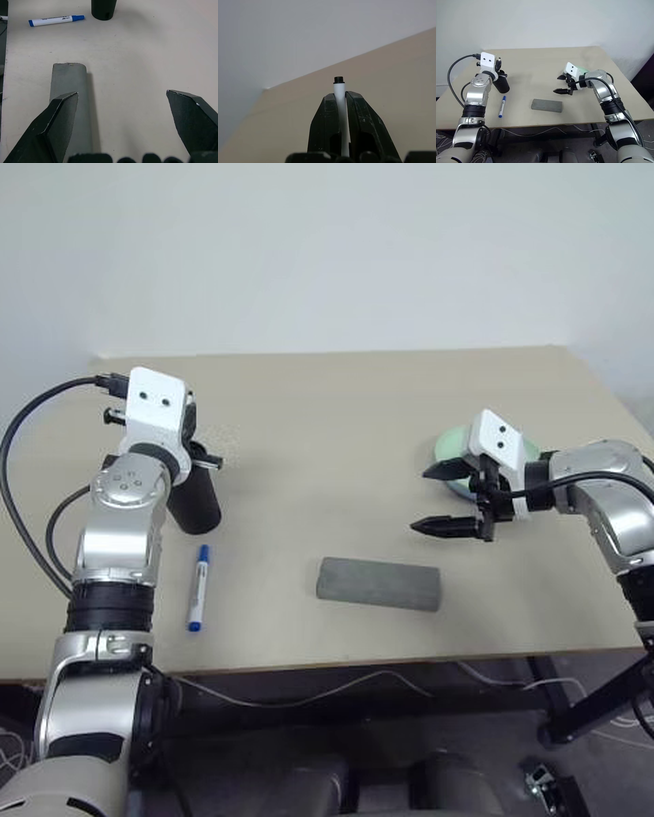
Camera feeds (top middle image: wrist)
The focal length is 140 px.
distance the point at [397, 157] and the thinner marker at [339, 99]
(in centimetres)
I'd say 4.8 centimetres.
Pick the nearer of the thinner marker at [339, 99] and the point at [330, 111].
The point at [330, 111] is nearer the lens.
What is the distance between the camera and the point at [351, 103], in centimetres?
Roughly 7.8 centimetres.
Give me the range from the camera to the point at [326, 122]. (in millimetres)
Looks like 64 millimetres.
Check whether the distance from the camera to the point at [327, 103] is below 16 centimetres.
yep
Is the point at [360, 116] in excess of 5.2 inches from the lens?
nope
